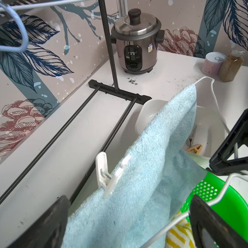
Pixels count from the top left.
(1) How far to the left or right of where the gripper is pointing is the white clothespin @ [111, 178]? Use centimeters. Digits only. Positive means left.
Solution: 2.0
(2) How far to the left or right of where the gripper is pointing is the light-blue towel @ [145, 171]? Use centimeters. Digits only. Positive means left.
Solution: -2.5
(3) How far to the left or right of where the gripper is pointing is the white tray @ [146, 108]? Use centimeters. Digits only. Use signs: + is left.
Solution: -6.2
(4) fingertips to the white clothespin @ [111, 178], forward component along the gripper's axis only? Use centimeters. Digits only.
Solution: 5.7
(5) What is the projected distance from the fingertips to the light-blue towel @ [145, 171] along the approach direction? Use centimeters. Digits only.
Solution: 8.7
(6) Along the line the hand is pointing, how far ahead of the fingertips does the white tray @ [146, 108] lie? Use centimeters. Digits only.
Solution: 38.1
